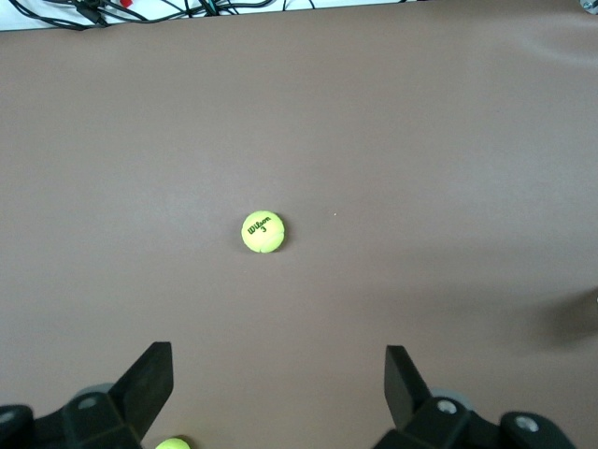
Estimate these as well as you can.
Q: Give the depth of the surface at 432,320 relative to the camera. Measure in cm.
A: About 61.4 cm from the camera.
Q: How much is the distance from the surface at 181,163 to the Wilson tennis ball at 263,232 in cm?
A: I'd say 20.3 cm.
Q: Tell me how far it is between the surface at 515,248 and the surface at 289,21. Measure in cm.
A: 54.6 cm or so.
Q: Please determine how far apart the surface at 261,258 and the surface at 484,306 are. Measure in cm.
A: Roughly 38.8 cm in a straight line.
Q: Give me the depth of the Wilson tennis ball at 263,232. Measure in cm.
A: Close to 56.5 cm.
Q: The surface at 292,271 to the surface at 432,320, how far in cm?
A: That's roughly 25.1 cm.
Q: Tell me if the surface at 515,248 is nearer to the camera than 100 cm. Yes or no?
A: yes
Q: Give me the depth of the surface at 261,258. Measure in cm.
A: It's 62.7 cm away.
